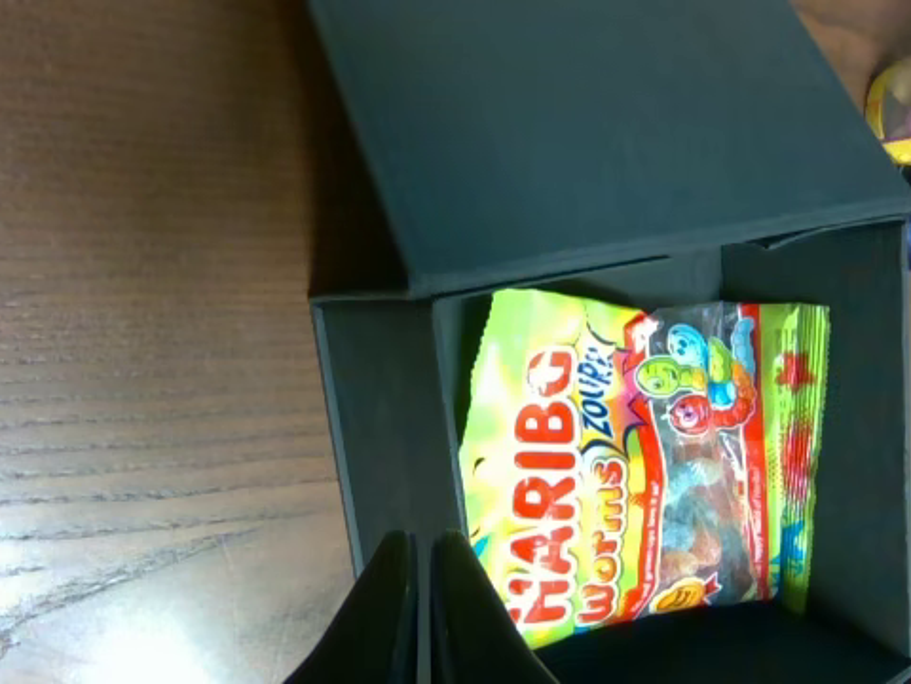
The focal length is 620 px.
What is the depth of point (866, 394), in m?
0.239
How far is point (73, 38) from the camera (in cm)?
16.9
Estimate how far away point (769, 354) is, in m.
0.265
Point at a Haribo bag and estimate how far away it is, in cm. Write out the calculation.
Location: (640, 439)
Endpoints: (632, 617), (648, 314)
Apparent span = √((648 − 632)² + (617 − 314)²) = 303 px
True span ≈ 12.4 cm
Distance from the camera = focal length × true span ÷ apparent span = 620 × 12.4 ÷ 303 = 25.4 cm
